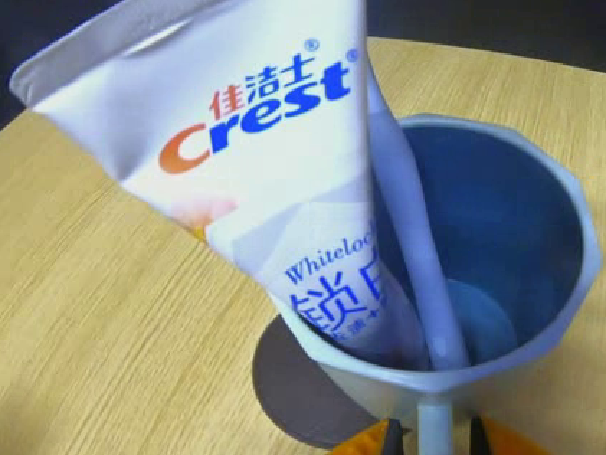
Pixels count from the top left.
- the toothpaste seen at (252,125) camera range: 6.1 centimeters
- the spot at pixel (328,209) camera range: 7.4 centimeters
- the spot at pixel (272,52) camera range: 5.4 centimeters
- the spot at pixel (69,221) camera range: 26.5 centimeters
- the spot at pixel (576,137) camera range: 23.2 centimeters
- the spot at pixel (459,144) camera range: 11.5 centimeters
